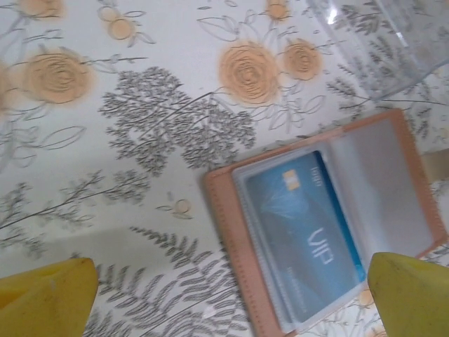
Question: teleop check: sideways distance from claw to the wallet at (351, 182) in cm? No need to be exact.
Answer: 8 cm to the right

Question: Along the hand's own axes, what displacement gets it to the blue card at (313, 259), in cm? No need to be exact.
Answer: 5 cm to the right, 4 cm down, 5 cm forward

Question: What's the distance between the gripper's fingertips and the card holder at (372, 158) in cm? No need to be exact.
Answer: 14 cm

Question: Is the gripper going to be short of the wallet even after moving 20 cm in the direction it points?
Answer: Nope

